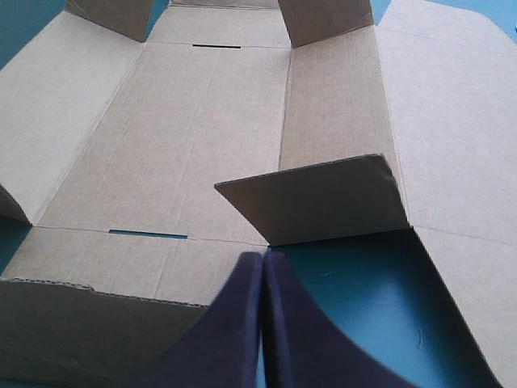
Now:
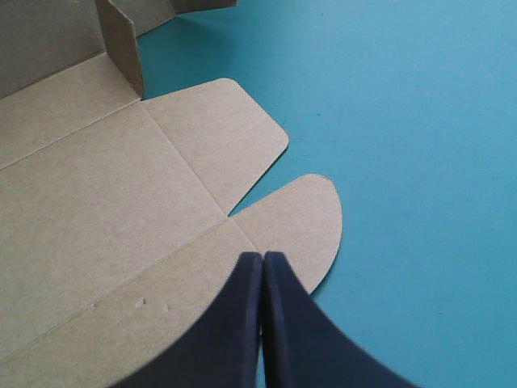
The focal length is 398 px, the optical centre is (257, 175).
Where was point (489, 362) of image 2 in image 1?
out of view
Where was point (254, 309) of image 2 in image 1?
on the gripper
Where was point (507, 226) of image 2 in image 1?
out of view
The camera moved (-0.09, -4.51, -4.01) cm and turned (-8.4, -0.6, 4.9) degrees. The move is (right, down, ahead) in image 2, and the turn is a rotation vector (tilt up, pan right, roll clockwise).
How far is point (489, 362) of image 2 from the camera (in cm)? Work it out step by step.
In image 1: out of view, so can't triangulate
Estimated depth ≈ 26.9 cm
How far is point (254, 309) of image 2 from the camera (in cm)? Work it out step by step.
In image 1: it moves with the camera, so can't triangulate
Estimated depth ≈ 8.7 cm
